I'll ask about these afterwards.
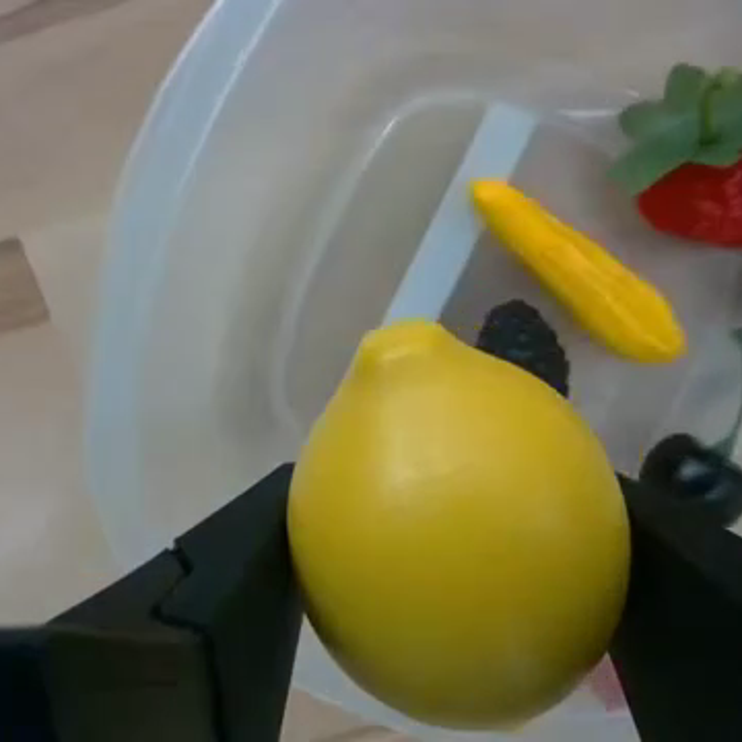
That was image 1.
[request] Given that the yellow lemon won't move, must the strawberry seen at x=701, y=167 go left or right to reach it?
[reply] left
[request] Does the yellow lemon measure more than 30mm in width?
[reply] yes
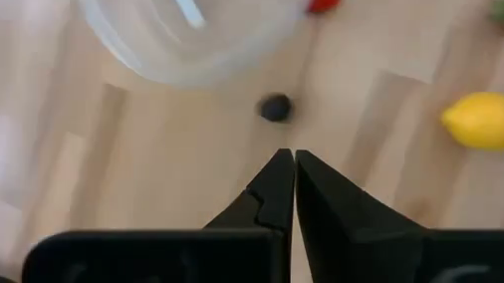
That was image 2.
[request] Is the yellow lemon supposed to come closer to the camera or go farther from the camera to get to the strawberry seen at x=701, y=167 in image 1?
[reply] farther
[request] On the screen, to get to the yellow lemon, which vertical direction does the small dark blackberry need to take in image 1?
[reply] down
